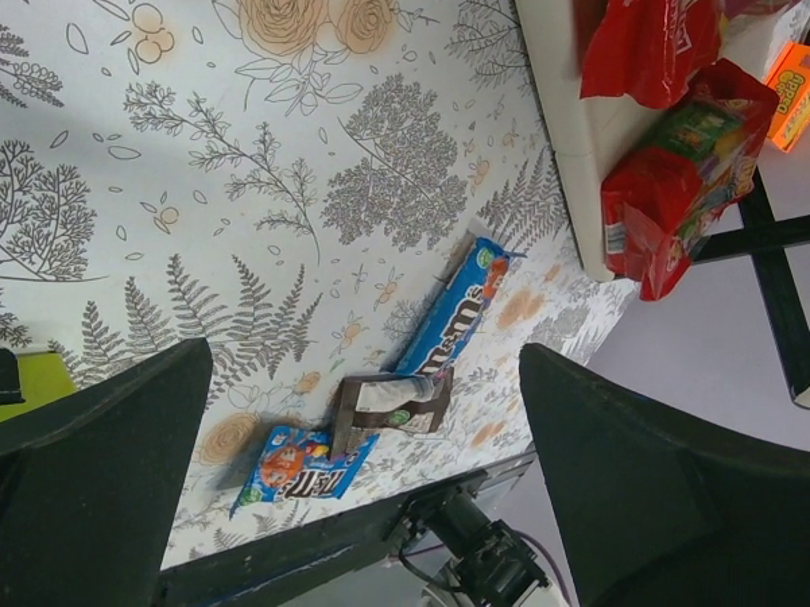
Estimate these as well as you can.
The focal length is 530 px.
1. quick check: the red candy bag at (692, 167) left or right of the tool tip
right
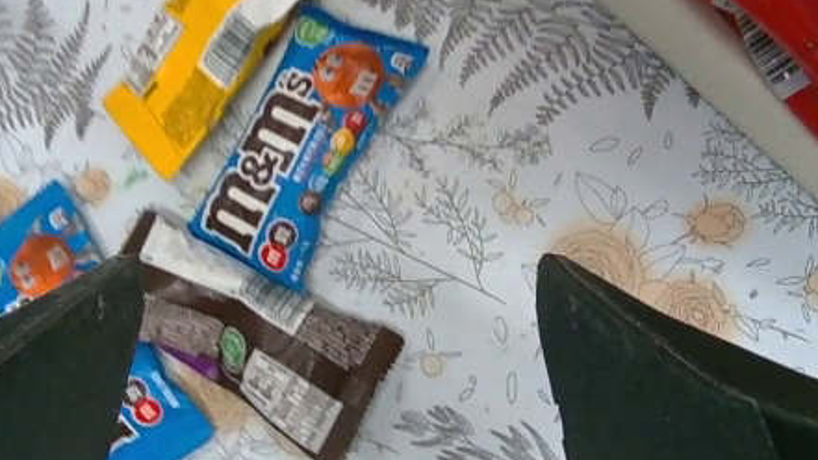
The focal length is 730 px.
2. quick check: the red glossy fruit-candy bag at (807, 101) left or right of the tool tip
right
